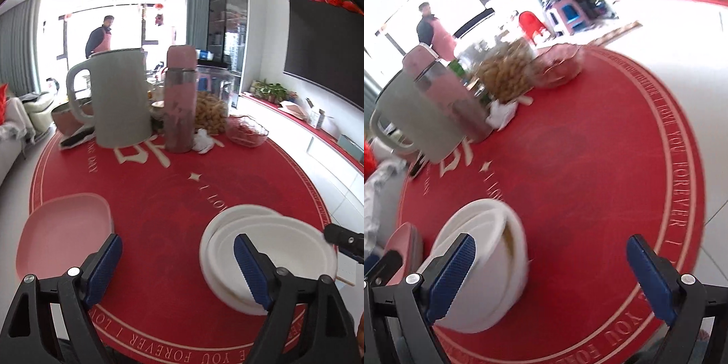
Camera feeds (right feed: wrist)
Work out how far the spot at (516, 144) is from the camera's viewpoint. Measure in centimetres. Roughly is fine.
32 cm
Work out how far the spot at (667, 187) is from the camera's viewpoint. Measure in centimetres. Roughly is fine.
16 cm
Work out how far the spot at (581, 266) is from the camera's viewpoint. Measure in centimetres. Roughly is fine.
16 cm
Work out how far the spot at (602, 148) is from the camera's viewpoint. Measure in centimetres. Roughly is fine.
22 cm
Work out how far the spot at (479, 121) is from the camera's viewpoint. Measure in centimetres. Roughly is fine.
37 cm
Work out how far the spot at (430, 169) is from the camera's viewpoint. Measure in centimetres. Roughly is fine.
48 cm
